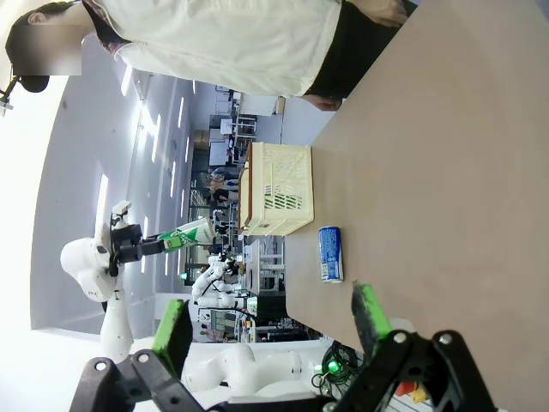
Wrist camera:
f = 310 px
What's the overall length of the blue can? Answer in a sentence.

It measures roughly 13.3 cm.

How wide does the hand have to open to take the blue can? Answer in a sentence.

That'd be about 5.1 cm.

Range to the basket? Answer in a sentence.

That's 95.1 cm.

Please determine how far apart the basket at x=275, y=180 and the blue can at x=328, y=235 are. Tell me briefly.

About 29.1 cm, straight-line.

